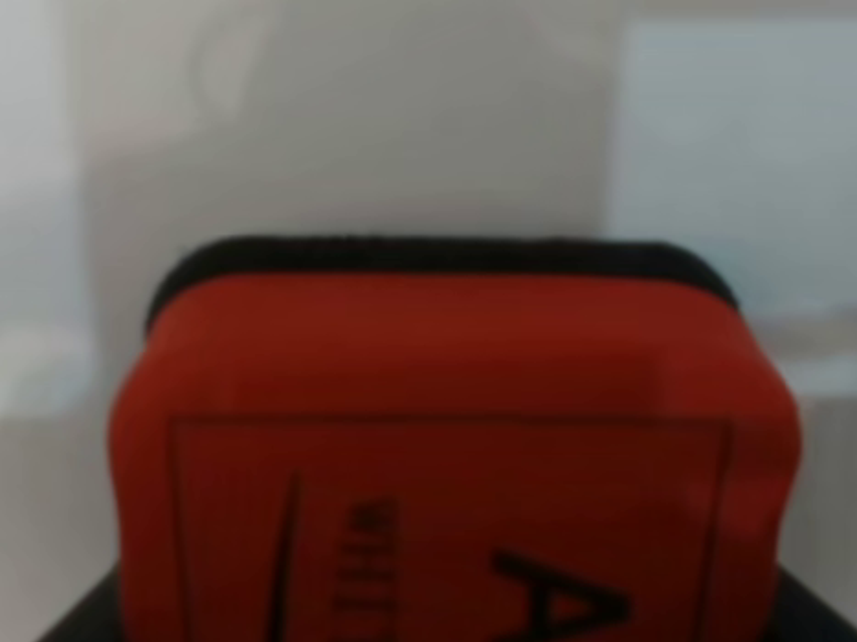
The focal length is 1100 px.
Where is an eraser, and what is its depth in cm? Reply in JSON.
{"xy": [450, 564], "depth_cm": 9.3}
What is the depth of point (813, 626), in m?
0.096
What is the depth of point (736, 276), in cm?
11.3
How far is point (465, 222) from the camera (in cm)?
10.9
